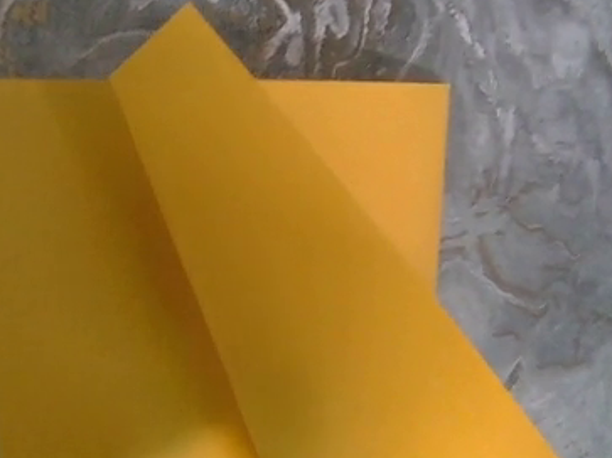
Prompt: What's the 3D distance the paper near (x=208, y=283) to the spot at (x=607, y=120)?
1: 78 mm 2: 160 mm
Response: 2

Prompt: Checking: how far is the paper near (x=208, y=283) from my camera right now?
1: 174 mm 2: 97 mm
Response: 2

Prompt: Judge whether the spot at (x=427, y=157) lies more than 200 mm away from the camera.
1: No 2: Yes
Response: 1

